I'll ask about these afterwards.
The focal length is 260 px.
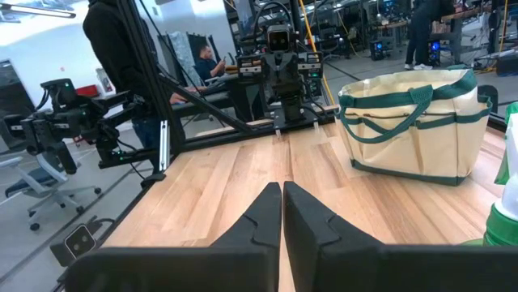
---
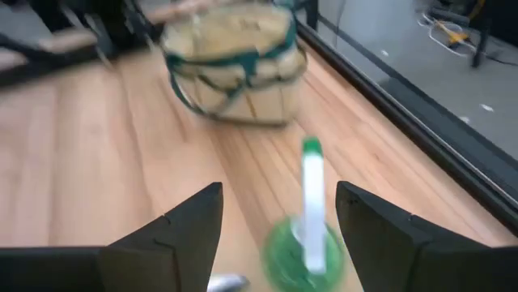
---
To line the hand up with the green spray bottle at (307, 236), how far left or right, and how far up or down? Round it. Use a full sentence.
Aiming the tool tip at the green spray bottle at (307, 236) without moving forward requires 2 cm right and 6 cm down.
